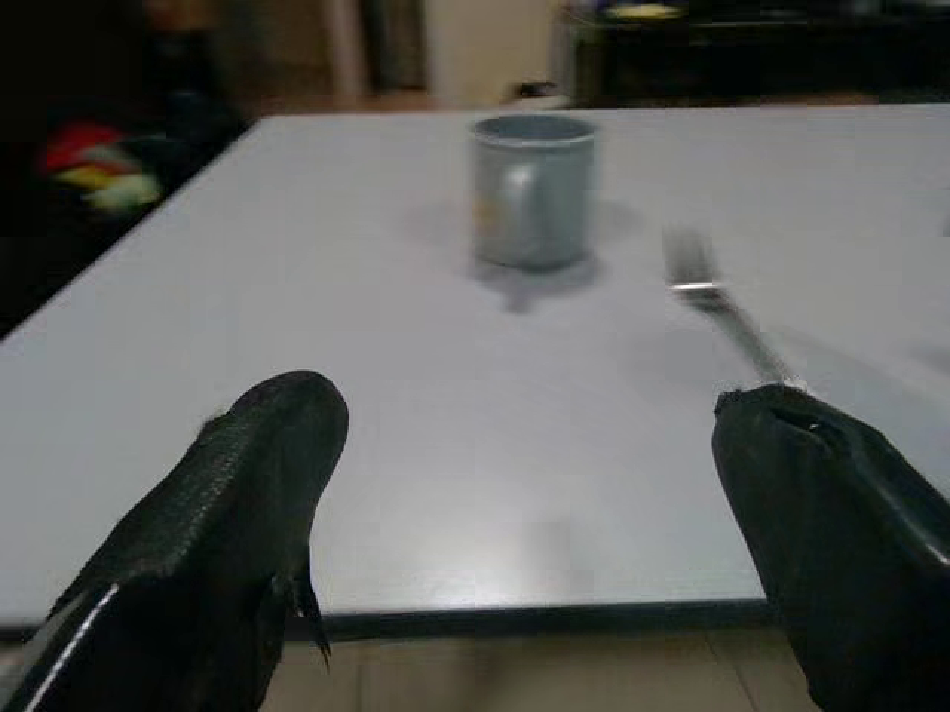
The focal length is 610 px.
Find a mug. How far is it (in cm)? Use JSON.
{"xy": [533, 192], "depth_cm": 34.3}
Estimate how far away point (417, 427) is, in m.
0.258
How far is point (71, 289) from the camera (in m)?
0.369
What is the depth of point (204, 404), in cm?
27.1
